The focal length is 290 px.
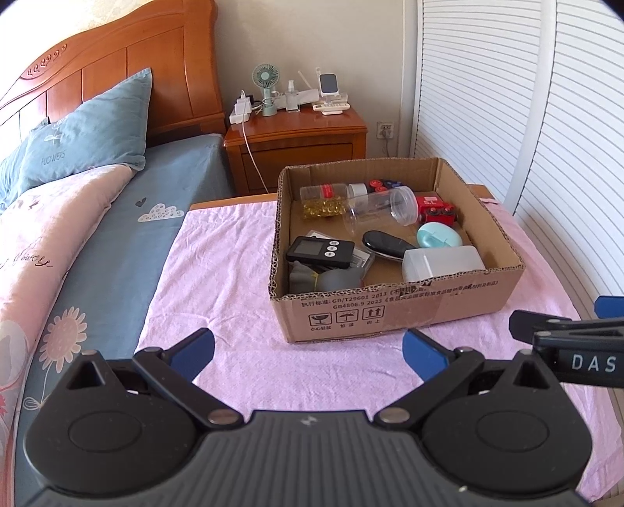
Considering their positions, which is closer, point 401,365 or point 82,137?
point 401,365

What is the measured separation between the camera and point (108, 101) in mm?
738

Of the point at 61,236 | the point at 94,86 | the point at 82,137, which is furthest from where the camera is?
the point at 94,86

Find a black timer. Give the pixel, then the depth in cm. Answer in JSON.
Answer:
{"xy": [320, 252], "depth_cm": 30.9}

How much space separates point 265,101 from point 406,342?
108.6 cm

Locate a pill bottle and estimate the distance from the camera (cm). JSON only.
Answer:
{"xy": [323, 199], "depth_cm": 37.9}

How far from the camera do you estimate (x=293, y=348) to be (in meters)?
0.287

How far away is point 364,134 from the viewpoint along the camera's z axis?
894mm

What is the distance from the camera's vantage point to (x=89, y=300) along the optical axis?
0.454 m

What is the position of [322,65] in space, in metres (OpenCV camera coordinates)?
(0.058, -0.838, 1.039)

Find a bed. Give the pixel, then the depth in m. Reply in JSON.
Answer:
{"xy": [77, 234], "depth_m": 0.542}

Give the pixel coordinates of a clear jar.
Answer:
(380, 209)

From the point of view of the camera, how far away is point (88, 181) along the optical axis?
2.049 feet

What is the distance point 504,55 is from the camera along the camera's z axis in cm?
48.5

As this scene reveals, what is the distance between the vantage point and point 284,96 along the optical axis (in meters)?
0.997

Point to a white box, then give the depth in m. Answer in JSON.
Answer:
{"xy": [442, 263], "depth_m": 0.274}

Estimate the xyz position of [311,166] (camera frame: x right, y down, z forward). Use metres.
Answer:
(0.003, -0.141, 0.415)

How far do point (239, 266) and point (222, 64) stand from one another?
105.4 cm

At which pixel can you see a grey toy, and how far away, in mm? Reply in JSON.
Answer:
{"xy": [323, 277], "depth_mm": 277}

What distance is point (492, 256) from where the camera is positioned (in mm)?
294

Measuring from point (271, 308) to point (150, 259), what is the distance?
13.80 inches

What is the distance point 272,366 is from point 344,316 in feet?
0.294

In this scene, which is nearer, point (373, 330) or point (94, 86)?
point (373, 330)
